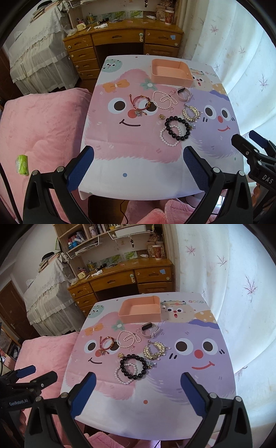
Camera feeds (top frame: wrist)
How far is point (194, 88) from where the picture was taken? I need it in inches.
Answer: About 16.5 in
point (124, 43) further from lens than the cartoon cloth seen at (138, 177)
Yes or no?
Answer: Yes
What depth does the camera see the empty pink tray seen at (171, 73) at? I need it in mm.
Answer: About 453 mm
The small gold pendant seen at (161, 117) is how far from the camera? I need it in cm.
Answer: About 35.3 cm
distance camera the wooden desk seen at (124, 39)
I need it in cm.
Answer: About 77.8 cm
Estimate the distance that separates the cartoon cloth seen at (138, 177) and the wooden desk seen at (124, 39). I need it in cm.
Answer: About 102.0 cm
